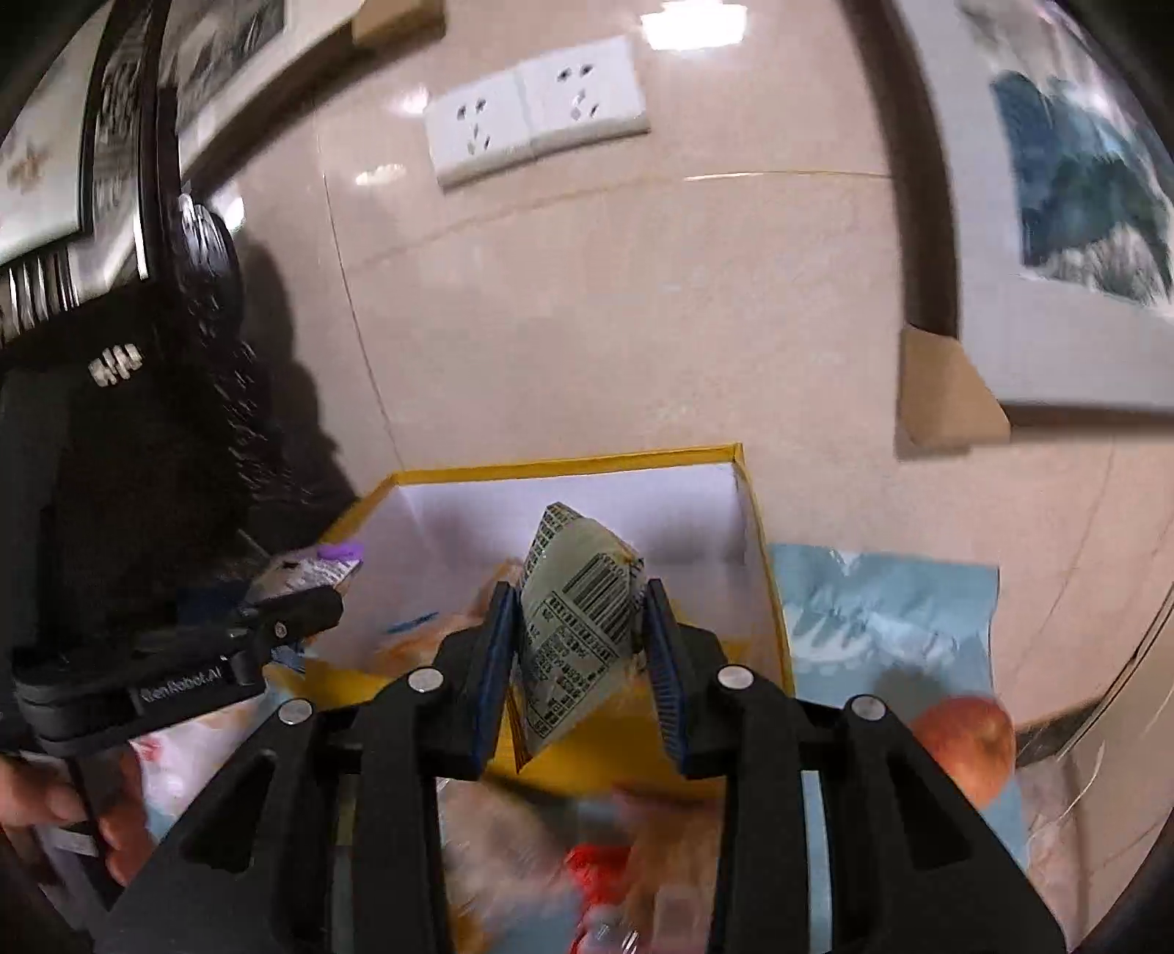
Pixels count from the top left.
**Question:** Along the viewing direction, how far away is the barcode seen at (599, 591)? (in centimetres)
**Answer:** 11.4 centimetres

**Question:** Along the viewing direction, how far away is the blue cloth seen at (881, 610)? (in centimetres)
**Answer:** 27.9 centimetres

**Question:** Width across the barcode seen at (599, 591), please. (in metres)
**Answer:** 0.018 metres

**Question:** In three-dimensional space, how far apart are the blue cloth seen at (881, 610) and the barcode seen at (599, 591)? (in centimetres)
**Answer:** 28.7 centimetres

